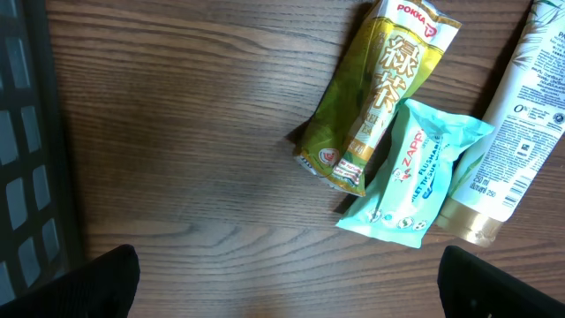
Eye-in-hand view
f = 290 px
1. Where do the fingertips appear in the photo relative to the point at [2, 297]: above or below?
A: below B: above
B
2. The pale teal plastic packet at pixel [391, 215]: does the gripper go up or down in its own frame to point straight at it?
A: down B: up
A
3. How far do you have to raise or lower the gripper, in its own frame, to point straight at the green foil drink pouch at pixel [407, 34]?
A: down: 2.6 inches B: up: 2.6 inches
B
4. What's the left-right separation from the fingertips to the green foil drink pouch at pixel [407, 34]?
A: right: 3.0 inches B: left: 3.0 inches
A
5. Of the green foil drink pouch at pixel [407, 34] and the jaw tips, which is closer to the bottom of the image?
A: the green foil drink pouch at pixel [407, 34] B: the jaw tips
B
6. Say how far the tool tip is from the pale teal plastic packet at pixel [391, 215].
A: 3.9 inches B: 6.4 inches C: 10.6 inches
B
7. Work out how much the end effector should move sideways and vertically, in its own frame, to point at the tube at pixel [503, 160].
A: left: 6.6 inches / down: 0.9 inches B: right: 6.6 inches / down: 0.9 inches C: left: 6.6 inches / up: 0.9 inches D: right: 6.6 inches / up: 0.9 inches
B
